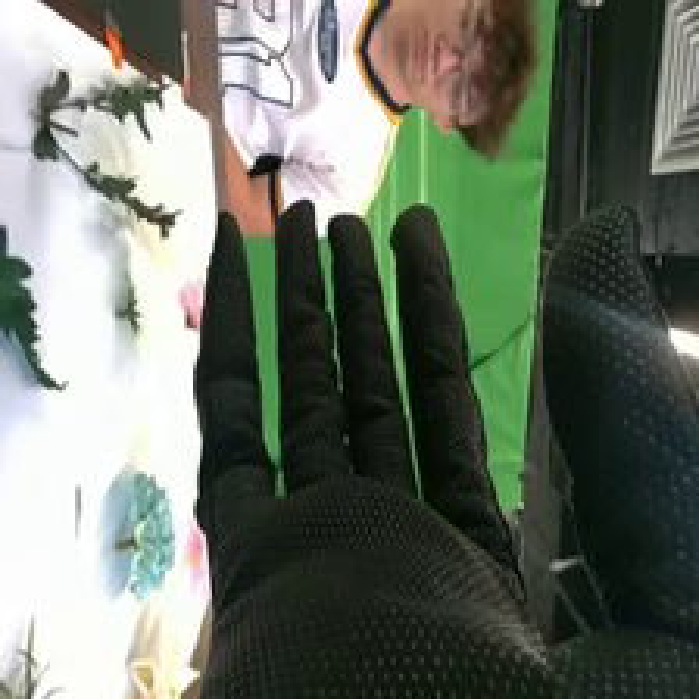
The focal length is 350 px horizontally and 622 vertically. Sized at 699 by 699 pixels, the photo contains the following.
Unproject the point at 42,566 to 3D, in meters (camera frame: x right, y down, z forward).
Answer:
(-0.148, 0.059, 0.166)

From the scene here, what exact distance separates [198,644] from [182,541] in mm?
62

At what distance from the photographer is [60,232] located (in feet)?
0.604

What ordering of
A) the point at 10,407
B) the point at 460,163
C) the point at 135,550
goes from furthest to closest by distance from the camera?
the point at 460,163 → the point at 135,550 → the point at 10,407

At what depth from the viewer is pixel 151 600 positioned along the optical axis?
250 mm

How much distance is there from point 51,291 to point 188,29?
0.781 ft

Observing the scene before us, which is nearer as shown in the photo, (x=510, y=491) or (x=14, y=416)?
(x=14, y=416)

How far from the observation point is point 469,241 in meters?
1.306

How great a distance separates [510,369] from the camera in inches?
54.59

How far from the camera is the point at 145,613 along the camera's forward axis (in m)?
0.241

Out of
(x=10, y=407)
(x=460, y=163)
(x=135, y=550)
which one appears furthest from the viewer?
(x=460, y=163)

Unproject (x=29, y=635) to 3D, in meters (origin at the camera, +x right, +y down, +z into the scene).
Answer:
(-0.147, 0.074, 0.159)

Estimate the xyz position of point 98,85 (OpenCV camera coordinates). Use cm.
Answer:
(-15.8, -9.1, 21.6)

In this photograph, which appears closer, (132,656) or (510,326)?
(132,656)

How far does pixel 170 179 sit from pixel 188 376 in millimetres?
99

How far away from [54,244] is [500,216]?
1332 millimetres

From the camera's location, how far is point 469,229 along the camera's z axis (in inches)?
51.08

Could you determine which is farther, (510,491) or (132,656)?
(510,491)

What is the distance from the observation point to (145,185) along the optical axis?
26.6 centimetres

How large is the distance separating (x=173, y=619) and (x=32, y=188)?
0.198 metres

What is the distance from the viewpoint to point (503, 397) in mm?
1403

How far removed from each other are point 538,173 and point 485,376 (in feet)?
1.510

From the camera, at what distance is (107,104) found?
224mm
